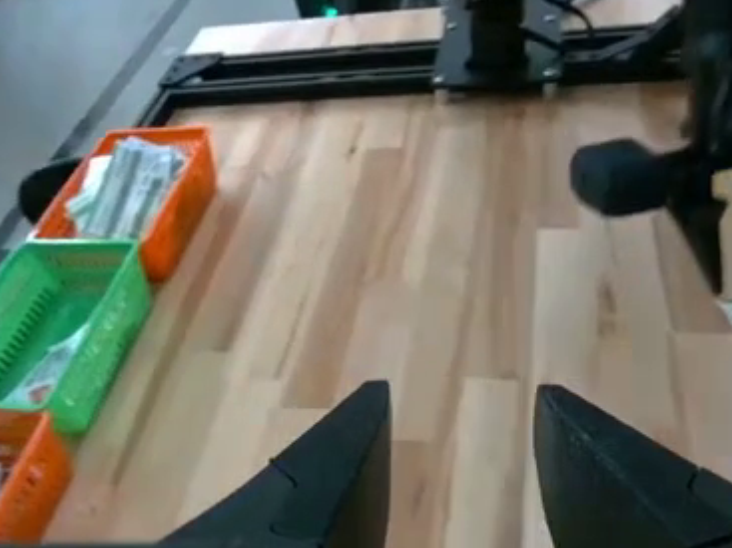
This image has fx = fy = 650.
Input: Let me know the depth of pixel (36, 279). (Unit: centimeters) Format: JSON
Output: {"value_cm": 54.3}
Input: How far into the scene is pixel (200, 409), counting from the camera, in centimeters? Format: JSON
Output: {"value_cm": 46.0}
Input: Say the depth of pixel (395, 291). (Unit: centimeters) Format: JSON
Output: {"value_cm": 49.6}
Input: Checking: how far is pixel (86, 60) from my camera right now, in centimeters? Format: JSON
Output: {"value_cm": 292.1}
Input: What's the camera's distance to pixel (421, 110), in centimeters? Format: JSON
Output: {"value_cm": 65.5}
Input: Relative to the camera, is pixel (212, 60) farther off than pixel (673, 317)? Format: JSON
Output: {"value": true}
Input: Between pixel (673, 317) and pixel (200, 409), how far is it, in centimeters? Format: JSON
Output: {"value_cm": 33.4}
